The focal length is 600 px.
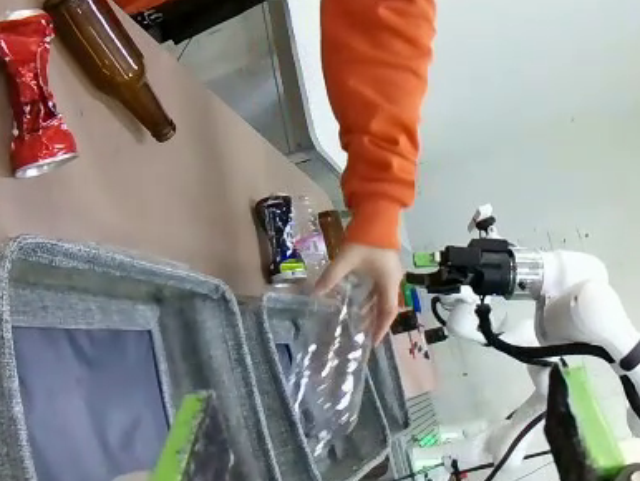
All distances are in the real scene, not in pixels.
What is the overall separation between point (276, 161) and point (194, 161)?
321mm

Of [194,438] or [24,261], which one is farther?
[24,261]

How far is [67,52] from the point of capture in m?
0.506

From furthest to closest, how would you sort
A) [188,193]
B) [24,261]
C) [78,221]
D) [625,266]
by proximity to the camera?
1. [625,266]
2. [188,193]
3. [78,221]
4. [24,261]

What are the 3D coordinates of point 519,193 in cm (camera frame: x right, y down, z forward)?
(112.2, -26.6, 325.6)

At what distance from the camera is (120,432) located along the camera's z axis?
0.444 meters

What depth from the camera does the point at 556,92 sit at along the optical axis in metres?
2.996

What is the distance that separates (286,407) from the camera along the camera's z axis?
0.560m

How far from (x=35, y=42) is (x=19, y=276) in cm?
17.5

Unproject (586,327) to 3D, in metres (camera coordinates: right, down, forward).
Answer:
(0.403, 0.134, 0.849)

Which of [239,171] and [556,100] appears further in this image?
[556,100]

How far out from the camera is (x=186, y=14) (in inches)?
60.09

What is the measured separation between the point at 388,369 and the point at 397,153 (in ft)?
1.897

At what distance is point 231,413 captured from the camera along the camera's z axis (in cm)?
51.8

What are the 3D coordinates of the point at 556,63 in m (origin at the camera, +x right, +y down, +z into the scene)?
(1.189, -0.899, 2.800)

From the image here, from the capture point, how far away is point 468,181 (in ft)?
11.126

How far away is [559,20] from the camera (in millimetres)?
2525

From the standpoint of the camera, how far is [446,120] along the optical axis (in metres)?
3.168

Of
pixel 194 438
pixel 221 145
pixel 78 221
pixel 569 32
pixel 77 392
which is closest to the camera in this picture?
pixel 194 438

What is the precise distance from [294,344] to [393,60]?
37.1cm

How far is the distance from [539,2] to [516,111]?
0.803 m

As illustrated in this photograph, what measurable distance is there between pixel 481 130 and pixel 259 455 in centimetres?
303.3

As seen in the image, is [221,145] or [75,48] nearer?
[75,48]
